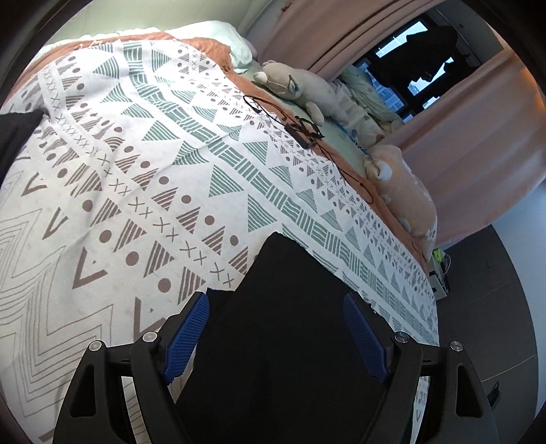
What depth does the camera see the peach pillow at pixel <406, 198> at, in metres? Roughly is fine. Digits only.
0.87
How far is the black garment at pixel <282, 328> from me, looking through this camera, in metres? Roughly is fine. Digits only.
0.25
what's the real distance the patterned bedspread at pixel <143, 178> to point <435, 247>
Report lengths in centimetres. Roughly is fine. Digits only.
191
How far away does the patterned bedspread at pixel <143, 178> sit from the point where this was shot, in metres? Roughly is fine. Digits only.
0.24
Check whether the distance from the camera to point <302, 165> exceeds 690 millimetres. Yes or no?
no
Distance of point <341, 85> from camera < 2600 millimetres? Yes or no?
yes
